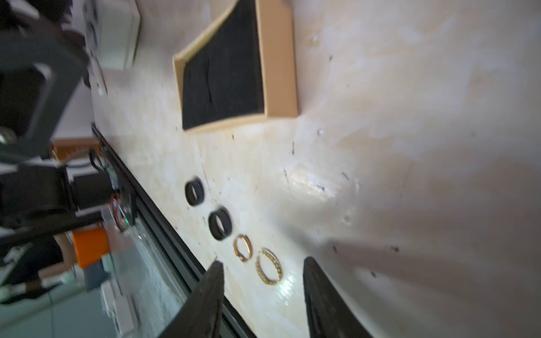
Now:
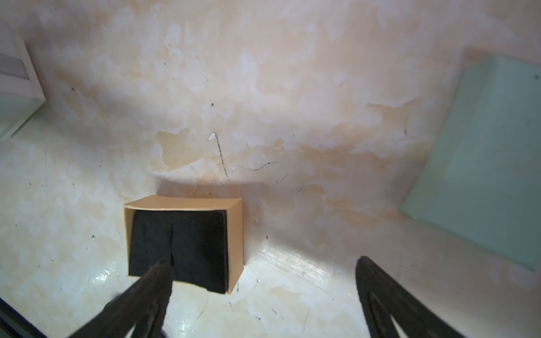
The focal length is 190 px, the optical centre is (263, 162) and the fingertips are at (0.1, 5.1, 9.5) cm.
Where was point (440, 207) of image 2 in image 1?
out of view
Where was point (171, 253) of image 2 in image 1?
[208, 90]
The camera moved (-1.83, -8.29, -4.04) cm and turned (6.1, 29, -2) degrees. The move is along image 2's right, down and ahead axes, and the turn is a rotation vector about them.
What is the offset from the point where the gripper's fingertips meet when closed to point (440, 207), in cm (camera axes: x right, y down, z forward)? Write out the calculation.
In image 1: out of view, so can't triangulate
Depth by eye ≈ 9.2 cm
Right of the camera ≈ 8.6 cm
Down from the camera ≈ 2.0 cm
From the fingertips = (right, down, depth) − fingertips = (8.6, 2.0, 9.2) − (0.1, 5.1, 9.5) = (8.5, -3.1, -0.3) cm
Between the fingers? no
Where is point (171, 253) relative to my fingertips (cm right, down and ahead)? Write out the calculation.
In image 1: (208, 90)
Lens distortion: small
Corrected for the turn = (208, 90) rotated by (-6.1, -29, 2) degrees = (82, 88)
Disparity in y = 88 − 253 = -165 px
Pixels from centre = 88 − 162 = -74 px
Depth = (focal length × move down − pixels from centre × move ahead) ÷ disparity = (190 × (-8.29) − (-74) × (-4.04)) ÷ (-165) = (-1575.1 − 298.96) ÷ (-165) = -1874.06 ÷ (-165) = 11.4 cm
Right of the camera ≈ -5.5 cm
Down from the camera ≈ 5.1 cm
From the fingertips = (right, down, depth) − fingertips = (-5.5, 5.1, 11.4) − (0.1, 5.1, 9.5) = (-5.6, 0.0, 1.9) cm
Between the fingers? no
